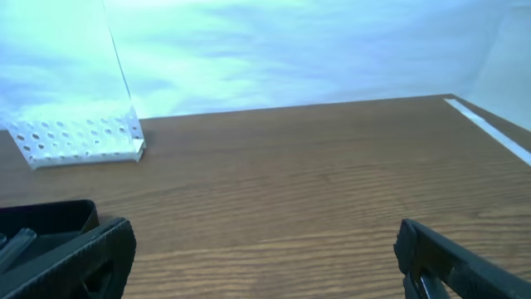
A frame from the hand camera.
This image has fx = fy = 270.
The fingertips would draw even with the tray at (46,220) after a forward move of 13 cm.
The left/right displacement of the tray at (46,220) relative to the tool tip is 27 cm left.
